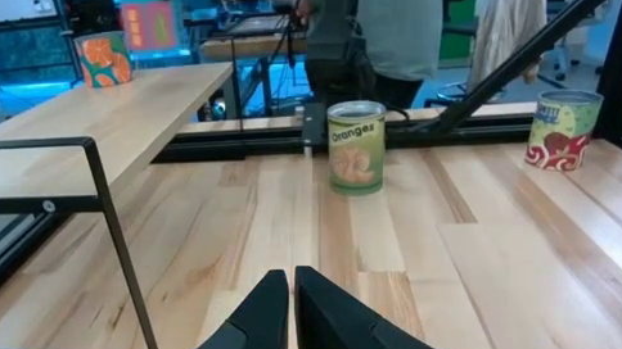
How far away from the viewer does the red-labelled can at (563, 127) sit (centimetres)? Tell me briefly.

The red-labelled can at (563, 127) appears at a camera distance of 48.9 centimetres.

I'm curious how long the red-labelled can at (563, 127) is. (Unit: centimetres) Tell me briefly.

Judging from the image, the red-labelled can at (563, 127) is about 9.5 centimetres long.

